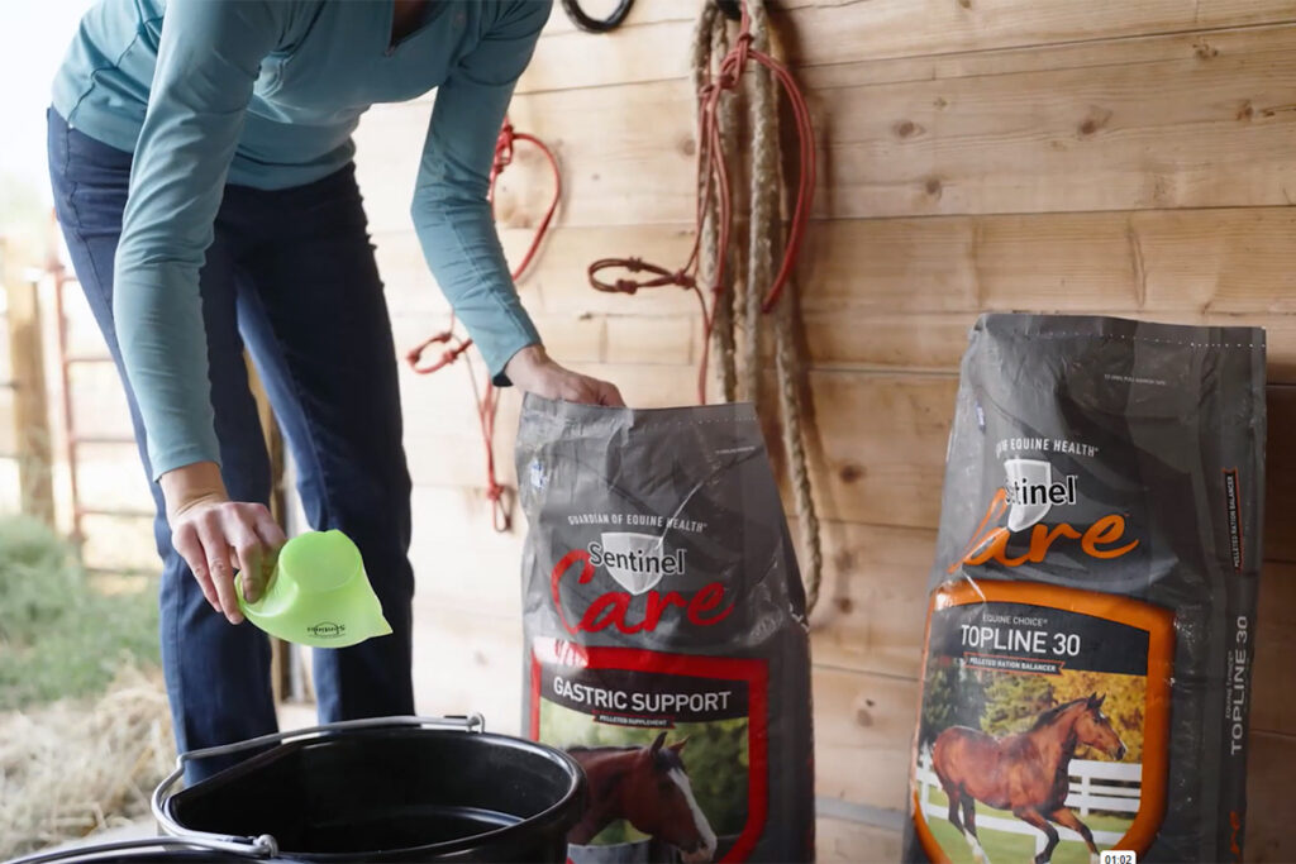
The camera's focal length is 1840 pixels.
Between the red lead rope seen at (461, 342) and the green plastic scoop seen at (318, 595), the object deeper in the scene is the red lead rope.
Side to side, the width of the navy blue pants seen at (319, 413) is about 1.2 ft.
The span of the green plastic scoop seen at (318, 595) from edge to edge is 0.4 ft.
